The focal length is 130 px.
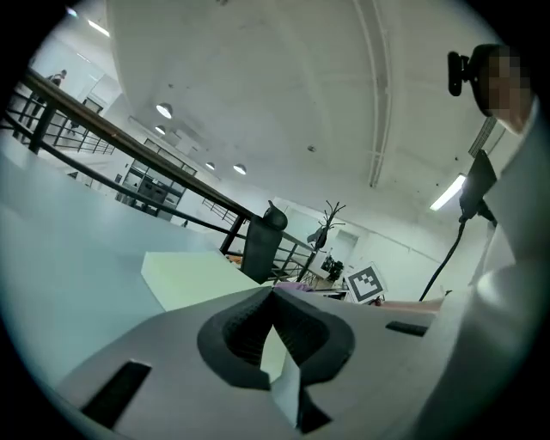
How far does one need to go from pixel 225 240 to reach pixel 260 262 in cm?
35.6

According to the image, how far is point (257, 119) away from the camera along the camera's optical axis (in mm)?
3230

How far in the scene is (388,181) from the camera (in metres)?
2.961

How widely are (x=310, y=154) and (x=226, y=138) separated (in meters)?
3.366

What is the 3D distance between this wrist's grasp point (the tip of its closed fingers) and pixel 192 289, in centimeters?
23.2

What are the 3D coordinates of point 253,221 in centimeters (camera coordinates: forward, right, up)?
(83.2, -13.5, -1.3)

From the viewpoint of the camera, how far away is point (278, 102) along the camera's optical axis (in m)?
2.486

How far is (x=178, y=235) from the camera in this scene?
504mm

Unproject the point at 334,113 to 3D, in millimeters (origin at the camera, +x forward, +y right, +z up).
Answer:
(2167, 1281, 2279)

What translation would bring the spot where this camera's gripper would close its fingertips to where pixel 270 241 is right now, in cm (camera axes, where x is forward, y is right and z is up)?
(92.9, -4.4, -13.0)

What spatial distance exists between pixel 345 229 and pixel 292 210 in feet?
7.110

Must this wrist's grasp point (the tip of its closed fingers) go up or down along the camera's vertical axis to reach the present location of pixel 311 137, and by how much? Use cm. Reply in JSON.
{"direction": "up", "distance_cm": 232.0}

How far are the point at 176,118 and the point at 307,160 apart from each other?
17.451ft

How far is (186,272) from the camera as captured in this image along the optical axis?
25.6 cm

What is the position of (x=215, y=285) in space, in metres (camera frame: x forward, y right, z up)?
(0.278, -0.144, -0.161)

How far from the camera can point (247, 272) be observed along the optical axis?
0.825m

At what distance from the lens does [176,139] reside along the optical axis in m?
4.169

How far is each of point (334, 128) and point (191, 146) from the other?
19.034 feet

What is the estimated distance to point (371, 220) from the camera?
10.999ft

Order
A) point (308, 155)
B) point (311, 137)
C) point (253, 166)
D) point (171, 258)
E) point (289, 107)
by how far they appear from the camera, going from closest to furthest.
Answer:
1. point (171, 258)
2. point (289, 107)
3. point (311, 137)
4. point (308, 155)
5. point (253, 166)

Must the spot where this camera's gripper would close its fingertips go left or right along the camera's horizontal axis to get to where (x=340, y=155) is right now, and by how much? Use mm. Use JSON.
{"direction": "right", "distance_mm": 1894}

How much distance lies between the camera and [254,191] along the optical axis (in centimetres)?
534.0

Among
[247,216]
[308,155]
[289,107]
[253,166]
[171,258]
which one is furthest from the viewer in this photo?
[253,166]

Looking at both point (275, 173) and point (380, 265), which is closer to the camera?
point (380, 265)

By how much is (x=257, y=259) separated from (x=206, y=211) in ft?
19.727

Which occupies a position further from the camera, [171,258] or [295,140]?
[295,140]

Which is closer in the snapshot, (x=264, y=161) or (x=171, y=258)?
(x=171, y=258)
